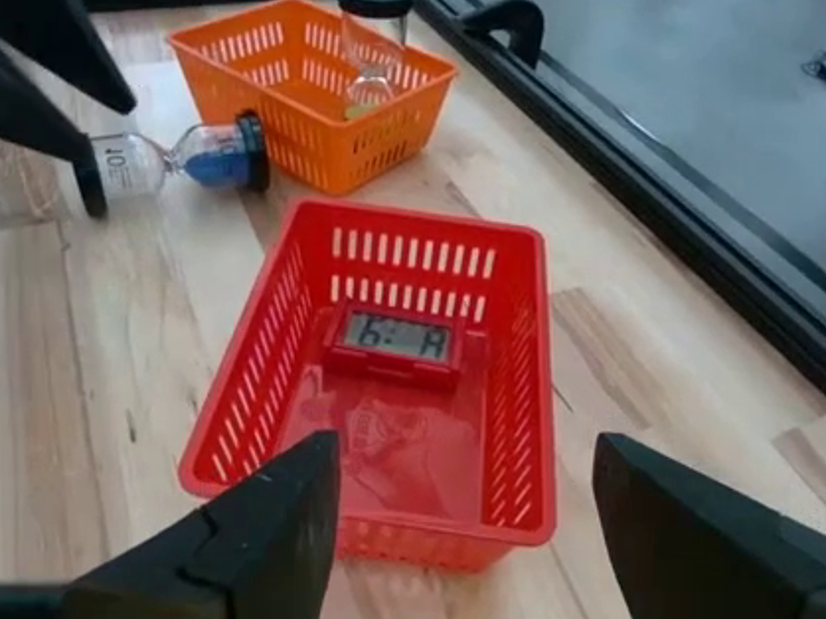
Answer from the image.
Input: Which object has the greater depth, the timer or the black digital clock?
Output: timer
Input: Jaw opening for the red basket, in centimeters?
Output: 11.4
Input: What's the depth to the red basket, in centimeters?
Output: 23.6
